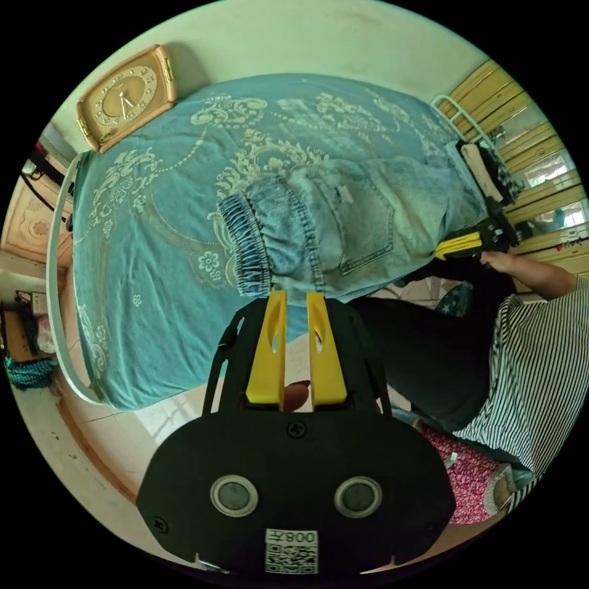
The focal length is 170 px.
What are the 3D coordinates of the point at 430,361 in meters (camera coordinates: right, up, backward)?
(0.254, -0.117, -0.255)

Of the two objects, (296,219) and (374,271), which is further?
(374,271)

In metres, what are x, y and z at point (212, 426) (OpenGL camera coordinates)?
(-0.029, -0.044, -0.046)

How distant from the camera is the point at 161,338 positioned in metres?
0.287

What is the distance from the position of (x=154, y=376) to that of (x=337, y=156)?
69.9cm

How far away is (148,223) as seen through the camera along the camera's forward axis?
290 mm

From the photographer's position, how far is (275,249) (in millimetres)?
265

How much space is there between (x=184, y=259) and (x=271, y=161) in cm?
30.9

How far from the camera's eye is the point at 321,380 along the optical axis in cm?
6.9

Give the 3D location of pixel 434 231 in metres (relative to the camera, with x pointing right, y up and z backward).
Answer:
(0.383, 0.190, -0.367)

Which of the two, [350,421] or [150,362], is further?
[150,362]

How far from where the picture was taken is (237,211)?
0.260m

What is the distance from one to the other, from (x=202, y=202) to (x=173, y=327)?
27.4cm

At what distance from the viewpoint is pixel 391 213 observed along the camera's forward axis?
1.109 feet

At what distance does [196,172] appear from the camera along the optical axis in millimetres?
311

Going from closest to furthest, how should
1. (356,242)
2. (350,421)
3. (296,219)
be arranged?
1. (350,421)
2. (296,219)
3. (356,242)

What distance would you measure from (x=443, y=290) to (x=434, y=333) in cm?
127.1

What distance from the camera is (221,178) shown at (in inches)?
12.64

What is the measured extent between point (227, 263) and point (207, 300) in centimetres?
8.2

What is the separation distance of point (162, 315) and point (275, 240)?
27.1 centimetres

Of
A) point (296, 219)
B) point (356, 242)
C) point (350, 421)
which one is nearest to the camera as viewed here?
point (350, 421)

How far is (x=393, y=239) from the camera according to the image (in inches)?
13.73
